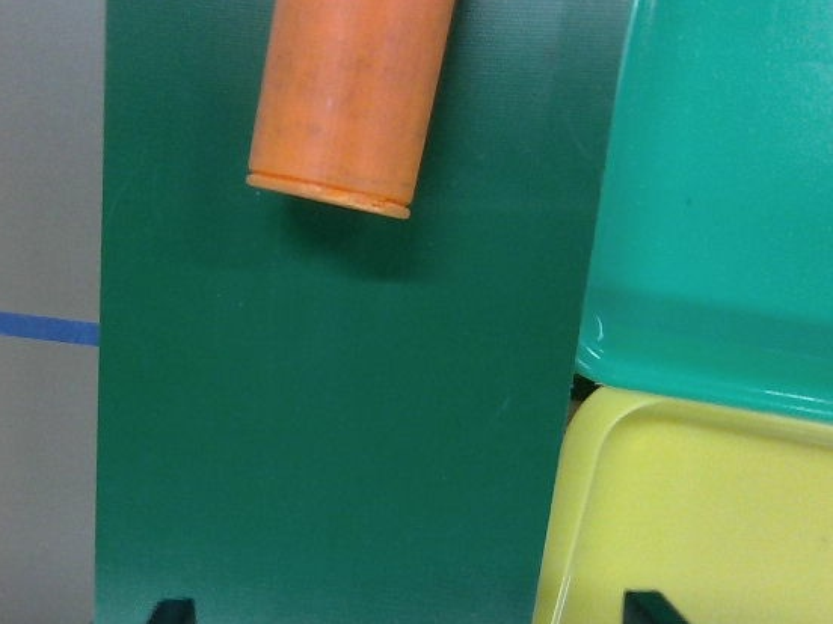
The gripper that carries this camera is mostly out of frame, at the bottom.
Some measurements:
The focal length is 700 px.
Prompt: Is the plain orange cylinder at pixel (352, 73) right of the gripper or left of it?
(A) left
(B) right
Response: A

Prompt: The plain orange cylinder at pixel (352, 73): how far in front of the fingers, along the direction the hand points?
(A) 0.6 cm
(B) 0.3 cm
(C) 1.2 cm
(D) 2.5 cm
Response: D

